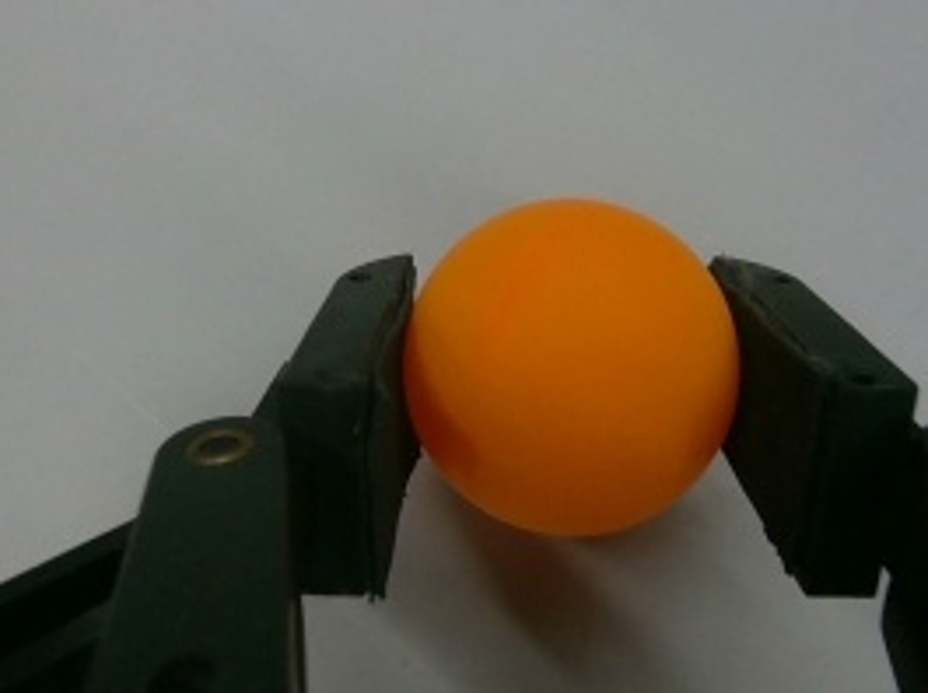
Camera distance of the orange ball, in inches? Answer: Roughly 3 inches.
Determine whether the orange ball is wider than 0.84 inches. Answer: Yes
